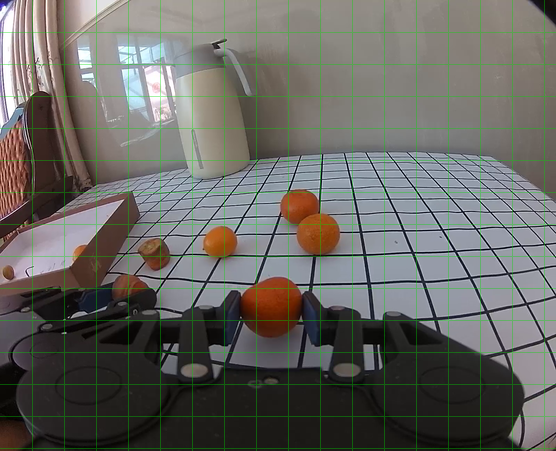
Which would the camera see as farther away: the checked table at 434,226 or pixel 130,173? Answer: pixel 130,173
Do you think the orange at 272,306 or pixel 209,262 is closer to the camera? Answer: orange at 272,306
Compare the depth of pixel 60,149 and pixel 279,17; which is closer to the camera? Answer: pixel 279,17
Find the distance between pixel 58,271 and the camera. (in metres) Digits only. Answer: 0.192
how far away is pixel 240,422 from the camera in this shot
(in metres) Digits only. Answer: 0.041
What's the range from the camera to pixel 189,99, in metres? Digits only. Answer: 0.418
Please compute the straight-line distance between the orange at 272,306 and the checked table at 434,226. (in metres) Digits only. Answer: 0.221
